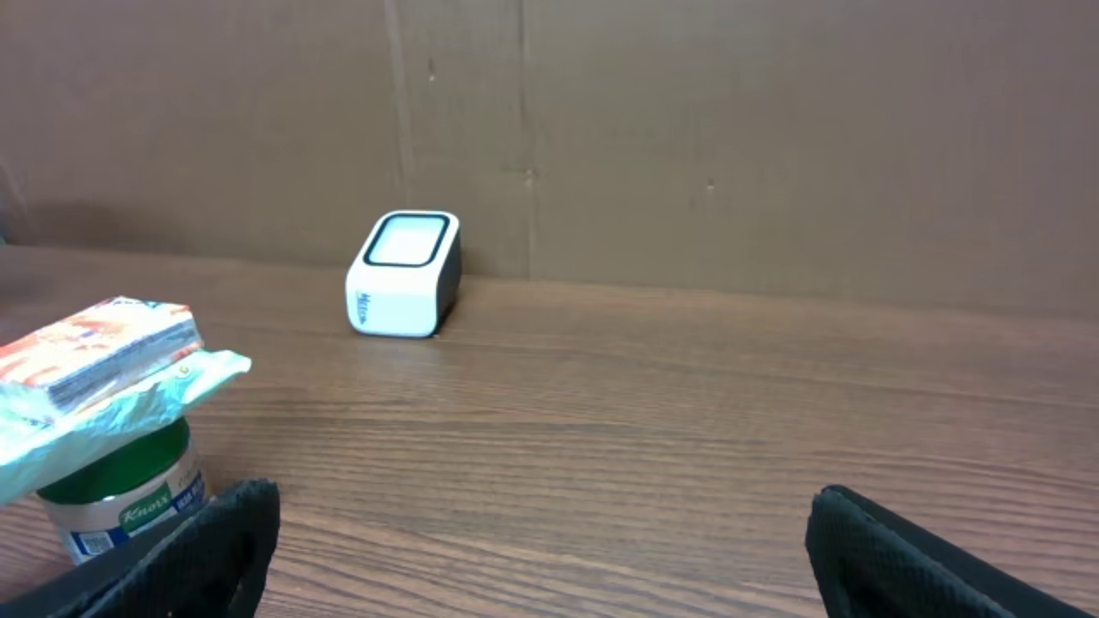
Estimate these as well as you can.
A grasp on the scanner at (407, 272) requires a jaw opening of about 11.1 cm.
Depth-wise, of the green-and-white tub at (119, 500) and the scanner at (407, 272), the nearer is the green-and-white tub.
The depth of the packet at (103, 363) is 25.5 cm.
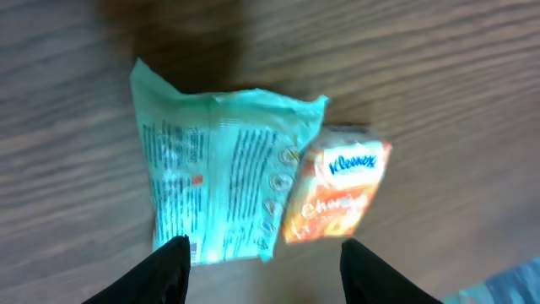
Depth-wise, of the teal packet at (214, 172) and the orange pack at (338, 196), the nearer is the teal packet.
